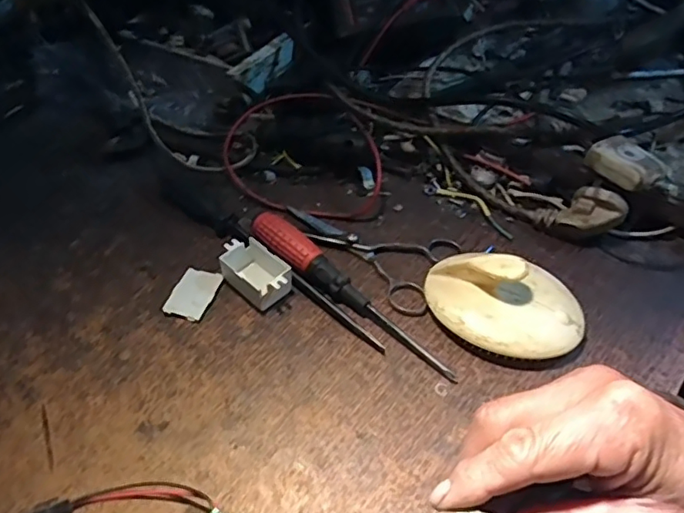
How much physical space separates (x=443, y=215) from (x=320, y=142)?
10.9 centimetres

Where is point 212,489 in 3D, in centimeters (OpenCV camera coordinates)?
(-6.5, 11.6, 28.0)

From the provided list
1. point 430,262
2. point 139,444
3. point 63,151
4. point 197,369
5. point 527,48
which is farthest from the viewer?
point 527,48

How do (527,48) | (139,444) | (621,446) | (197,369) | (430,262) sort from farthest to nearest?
(527,48), (430,262), (197,369), (139,444), (621,446)

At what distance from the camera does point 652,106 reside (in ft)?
1.553

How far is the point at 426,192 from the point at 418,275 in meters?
0.087

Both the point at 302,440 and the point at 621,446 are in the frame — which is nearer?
the point at 621,446

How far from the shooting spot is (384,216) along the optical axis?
425mm

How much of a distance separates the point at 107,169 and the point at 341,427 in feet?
0.970

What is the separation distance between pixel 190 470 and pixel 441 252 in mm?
215

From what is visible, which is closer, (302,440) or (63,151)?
(302,440)

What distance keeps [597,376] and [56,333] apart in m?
0.302

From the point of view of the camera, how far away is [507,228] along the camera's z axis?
1.375 feet

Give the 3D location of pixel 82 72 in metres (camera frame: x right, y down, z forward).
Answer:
(-0.244, -0.173, 0.517)

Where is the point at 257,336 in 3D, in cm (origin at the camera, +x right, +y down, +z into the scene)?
(-5.2, 4.9, 34.6)

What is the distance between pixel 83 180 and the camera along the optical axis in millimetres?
445

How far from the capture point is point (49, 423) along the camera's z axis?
30.1cm

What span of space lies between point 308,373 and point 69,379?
13.9 centimetres

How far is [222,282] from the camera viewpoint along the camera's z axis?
14.67 inches

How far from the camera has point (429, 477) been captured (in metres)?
0.292

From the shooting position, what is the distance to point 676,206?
401 millimetres

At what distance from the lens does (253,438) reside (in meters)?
0.300

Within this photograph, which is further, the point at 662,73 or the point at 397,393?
the point at 662,73
